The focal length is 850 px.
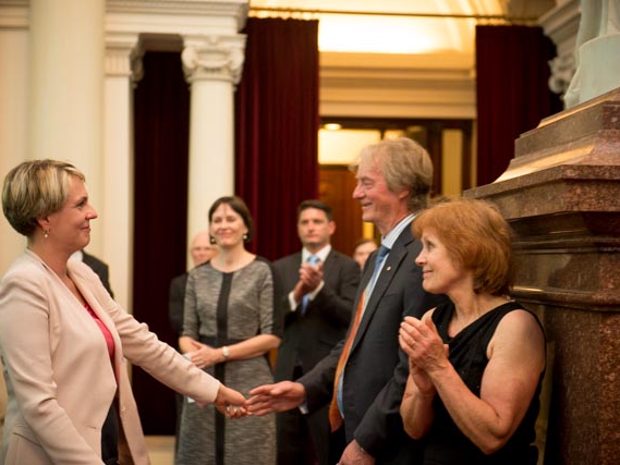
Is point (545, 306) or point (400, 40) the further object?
point (400, 40)

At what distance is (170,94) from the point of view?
317 inches

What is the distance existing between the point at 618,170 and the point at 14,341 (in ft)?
5.42

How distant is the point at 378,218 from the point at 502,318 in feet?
2.64

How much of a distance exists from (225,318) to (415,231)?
2.23 metres

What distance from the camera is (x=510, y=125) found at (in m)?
8.33

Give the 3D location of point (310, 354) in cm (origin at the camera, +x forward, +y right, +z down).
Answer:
(520, 0, 75)

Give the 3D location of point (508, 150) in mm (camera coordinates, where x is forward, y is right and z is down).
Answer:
(8282, 1933, -796)

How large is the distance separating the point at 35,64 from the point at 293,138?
2490mm

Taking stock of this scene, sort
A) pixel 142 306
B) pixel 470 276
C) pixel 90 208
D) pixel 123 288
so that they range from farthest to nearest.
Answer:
pixel 142 306
pixel 123 288
pixel 90 208
pixel 470 276

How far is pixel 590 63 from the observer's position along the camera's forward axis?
2.49 meters

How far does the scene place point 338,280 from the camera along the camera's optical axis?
5392 mm

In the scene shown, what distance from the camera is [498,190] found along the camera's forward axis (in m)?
2.44

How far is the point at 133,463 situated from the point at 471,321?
124cm

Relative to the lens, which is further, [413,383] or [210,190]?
[210,190]

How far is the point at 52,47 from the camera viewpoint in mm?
6305

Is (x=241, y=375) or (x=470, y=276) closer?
(x=470, y=276)

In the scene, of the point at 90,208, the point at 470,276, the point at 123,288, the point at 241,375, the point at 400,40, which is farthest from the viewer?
the point at 400,40

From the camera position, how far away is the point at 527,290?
238 cm

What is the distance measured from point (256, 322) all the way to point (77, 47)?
3.01m

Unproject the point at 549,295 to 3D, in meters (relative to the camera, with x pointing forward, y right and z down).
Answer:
(2.20, 0.62, 0.16)

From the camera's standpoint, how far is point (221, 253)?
460 centimetres

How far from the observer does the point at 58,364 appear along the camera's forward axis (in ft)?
8.05
